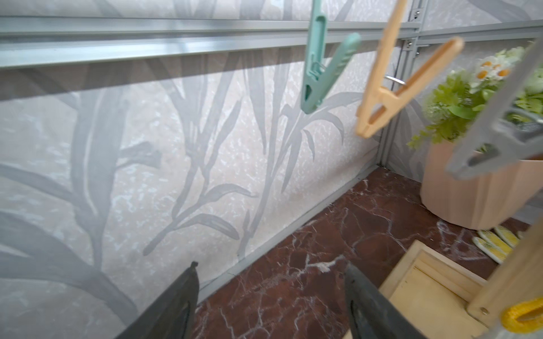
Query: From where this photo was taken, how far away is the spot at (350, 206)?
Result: It's about 52.1 cm away.
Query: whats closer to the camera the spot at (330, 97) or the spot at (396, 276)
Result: Pretty sure it's the spot at (396, 276).
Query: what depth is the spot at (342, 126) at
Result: It's 51.7 cm away.
